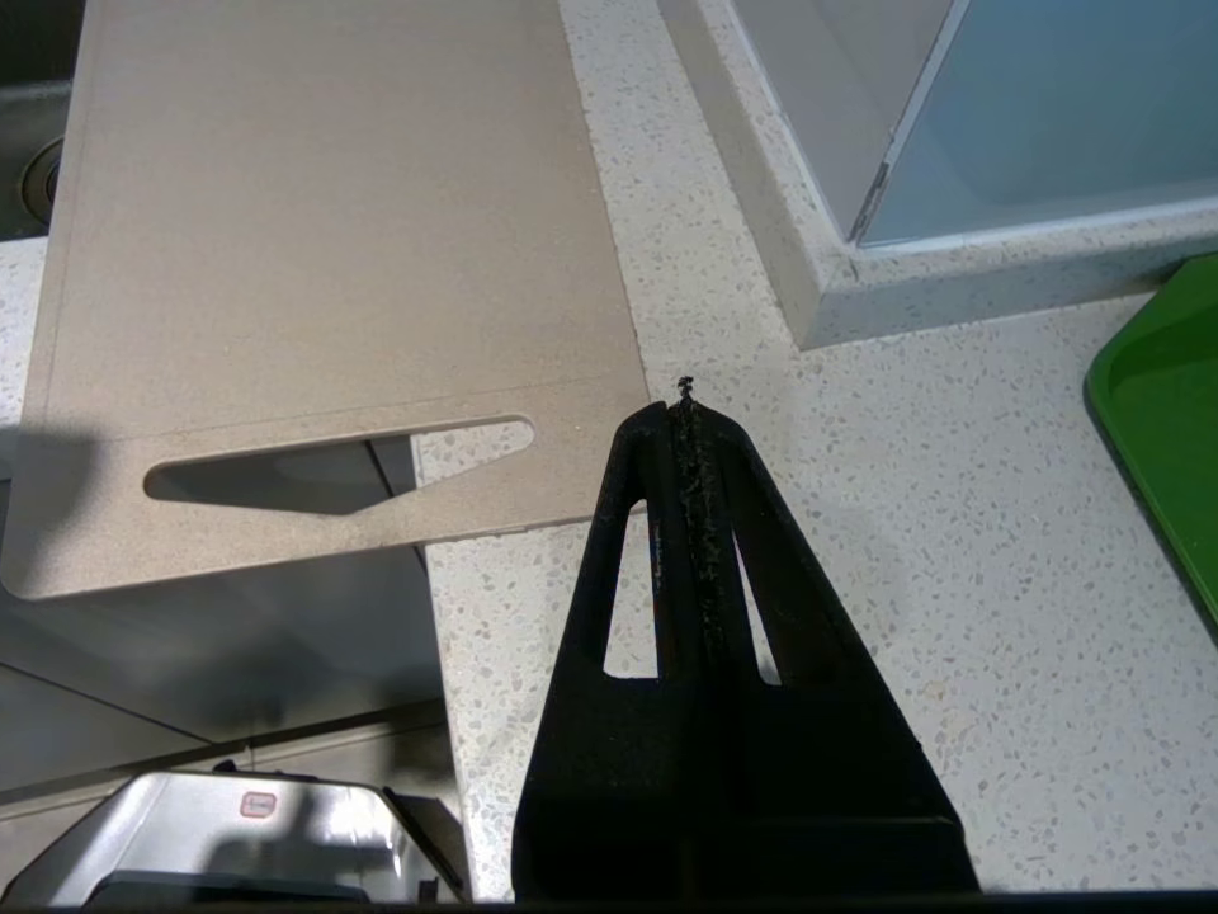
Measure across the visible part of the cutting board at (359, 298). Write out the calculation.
Real size ≈ 25.5 cm
Opposite edges: (41, 298), (624, 298)
Size in the image = 624 − 41 = 583 px
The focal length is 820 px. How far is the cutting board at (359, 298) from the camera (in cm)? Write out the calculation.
Distance = focal length × real size ÷ size in the image = 820 × 25.5 ÷ 583 = 35.9 cm
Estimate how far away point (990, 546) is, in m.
0.32
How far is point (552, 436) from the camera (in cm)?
33.3
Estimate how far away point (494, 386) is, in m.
0.34
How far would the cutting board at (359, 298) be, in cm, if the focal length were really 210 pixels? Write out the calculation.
Distance = focal length × real size ÷ size in the image = 210 × 25.5 ÷ 583 = 9.2 cm
